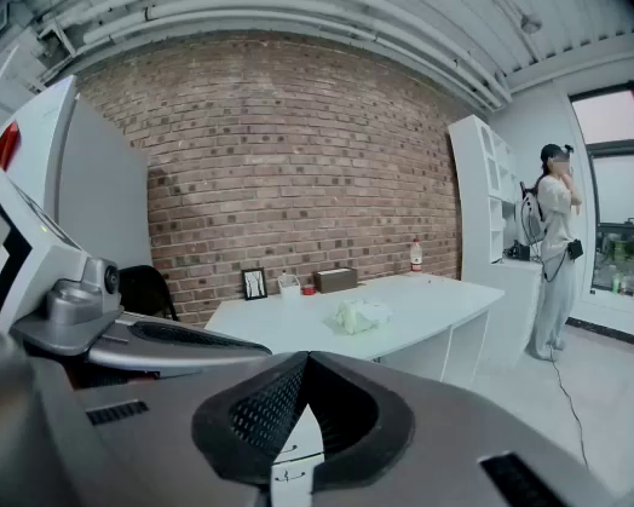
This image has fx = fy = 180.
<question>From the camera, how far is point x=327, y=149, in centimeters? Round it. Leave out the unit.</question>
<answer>95</answer>
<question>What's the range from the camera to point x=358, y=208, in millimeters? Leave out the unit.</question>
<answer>1027</answer>
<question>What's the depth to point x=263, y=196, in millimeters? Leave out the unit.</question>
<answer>866</answer>
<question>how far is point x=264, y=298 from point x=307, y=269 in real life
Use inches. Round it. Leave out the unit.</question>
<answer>11</answer>
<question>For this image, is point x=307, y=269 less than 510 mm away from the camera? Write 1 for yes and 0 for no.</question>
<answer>0</answer>
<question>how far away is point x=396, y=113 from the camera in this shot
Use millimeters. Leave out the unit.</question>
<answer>1080</answer>
